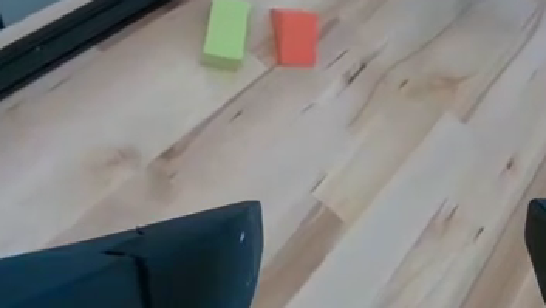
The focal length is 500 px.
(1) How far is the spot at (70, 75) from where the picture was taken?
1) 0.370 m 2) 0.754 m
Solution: 1)
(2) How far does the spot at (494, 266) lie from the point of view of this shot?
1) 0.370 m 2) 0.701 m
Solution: 1)
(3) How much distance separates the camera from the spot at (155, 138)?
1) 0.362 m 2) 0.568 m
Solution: 1)
